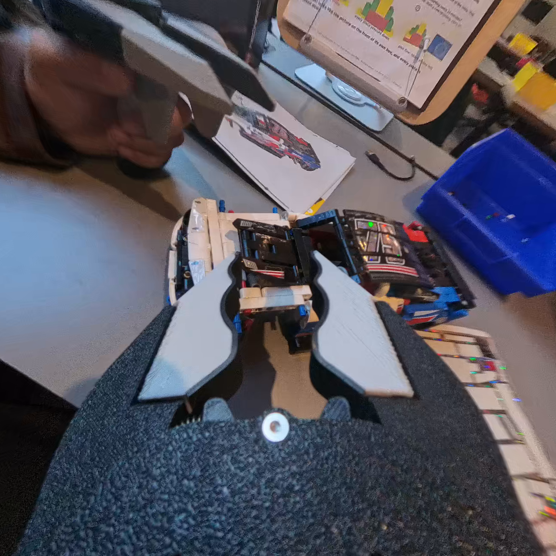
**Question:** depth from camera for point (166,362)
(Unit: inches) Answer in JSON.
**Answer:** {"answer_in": 2.7}

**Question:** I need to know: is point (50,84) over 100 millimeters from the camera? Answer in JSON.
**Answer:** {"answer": true}

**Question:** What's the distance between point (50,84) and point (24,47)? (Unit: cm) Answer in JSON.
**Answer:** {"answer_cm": 4.0}

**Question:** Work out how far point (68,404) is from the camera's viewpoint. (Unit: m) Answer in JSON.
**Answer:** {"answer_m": 0.140}

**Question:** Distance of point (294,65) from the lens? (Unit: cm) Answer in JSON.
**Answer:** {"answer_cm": 52.0}

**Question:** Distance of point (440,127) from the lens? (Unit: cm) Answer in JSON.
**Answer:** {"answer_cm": 162.6}

